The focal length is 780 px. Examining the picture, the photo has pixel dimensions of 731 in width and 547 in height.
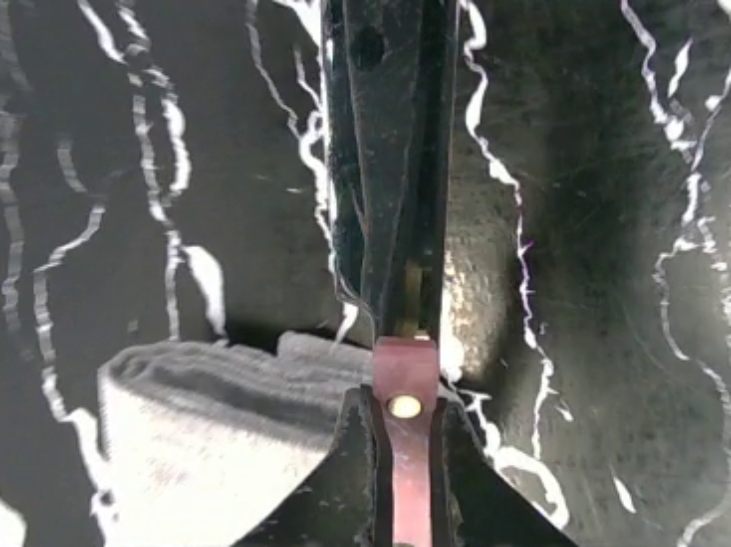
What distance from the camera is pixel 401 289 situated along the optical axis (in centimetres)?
11.9

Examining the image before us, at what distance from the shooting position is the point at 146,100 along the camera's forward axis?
23.2 centimetres

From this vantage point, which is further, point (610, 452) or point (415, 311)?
point (610, 452)

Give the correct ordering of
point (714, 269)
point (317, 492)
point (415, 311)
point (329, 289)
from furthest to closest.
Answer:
point (329, 289)
point (714, 269)
point (415, 311)
point (317, 492)

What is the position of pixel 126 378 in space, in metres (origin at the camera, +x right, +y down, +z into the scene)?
(-0.068, 0.030, 0.226)

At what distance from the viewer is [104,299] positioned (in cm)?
24.9

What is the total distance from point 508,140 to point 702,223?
0.05 m

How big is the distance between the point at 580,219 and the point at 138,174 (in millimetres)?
129

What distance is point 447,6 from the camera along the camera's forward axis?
105 millimetres

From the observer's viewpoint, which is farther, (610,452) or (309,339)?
(309,339)

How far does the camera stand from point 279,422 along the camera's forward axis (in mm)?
204

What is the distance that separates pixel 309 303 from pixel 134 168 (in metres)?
0.07

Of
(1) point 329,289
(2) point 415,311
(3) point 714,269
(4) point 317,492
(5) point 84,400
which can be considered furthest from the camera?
(5) point 84,400

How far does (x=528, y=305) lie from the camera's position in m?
0.20

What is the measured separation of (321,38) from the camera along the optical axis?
20.5cm

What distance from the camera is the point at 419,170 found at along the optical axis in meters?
0.11

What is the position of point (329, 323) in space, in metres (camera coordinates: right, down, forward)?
(-0.010, 0.014, 0.225)

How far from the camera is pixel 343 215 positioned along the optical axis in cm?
11.7

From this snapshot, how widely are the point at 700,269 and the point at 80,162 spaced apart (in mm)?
180

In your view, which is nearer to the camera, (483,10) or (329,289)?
(483,10)

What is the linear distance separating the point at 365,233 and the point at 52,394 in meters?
0.18

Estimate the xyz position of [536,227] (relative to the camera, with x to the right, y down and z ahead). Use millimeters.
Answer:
(45, -12, 201)

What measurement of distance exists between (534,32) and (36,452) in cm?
20.9
